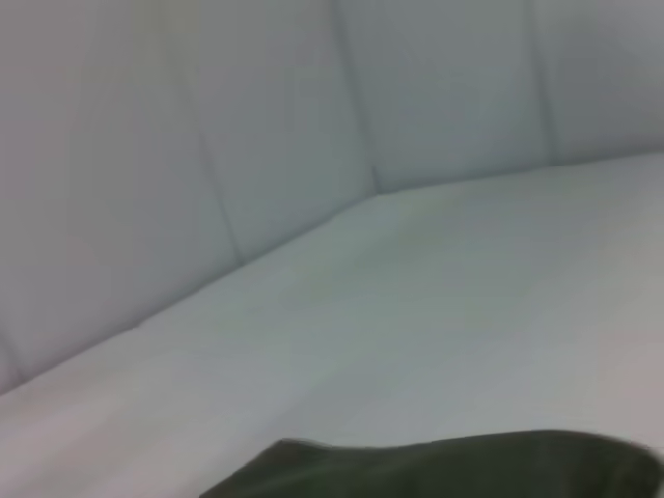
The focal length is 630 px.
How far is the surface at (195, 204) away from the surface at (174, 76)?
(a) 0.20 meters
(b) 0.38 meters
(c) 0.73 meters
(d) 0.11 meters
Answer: a
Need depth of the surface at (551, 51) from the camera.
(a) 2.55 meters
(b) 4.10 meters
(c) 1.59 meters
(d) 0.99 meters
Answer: d
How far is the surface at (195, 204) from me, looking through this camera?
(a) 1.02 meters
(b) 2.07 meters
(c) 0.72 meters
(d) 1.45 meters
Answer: a
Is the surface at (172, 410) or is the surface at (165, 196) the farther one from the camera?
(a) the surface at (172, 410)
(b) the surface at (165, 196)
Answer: b
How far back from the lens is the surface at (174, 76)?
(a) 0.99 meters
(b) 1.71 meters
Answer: a
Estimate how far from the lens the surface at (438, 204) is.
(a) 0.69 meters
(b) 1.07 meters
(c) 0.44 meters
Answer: b
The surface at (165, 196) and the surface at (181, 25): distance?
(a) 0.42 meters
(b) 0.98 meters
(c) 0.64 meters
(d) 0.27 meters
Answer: d
